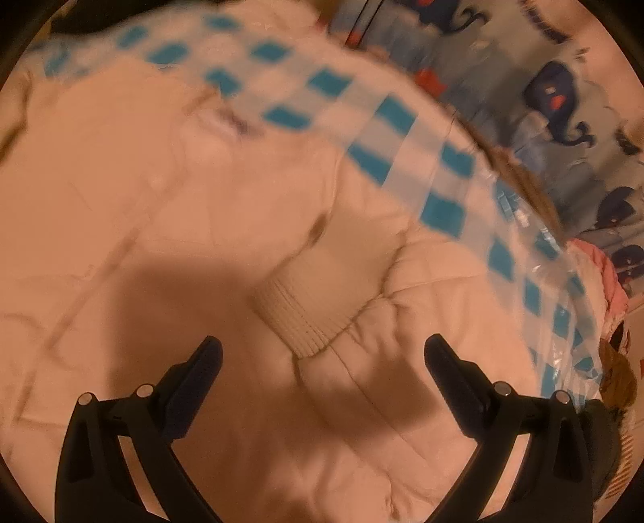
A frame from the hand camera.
i need the depth for the spot at pixel [500, 293]
Give it in meters. No need to be exact.
About 0.23 meters.
i need the depth for the spot at pixel [266, 384]
Give it in meters. No need to be exact.
About 0.13 meters.
i need the depth for the spot at pixel [192, 204]
Give it in meters. No need to be exact.
About 0.16 meters.
i need the depth for the spot at pixel [484, 232]
Give it in meters. No need to be exact.
About 0.25 meters.
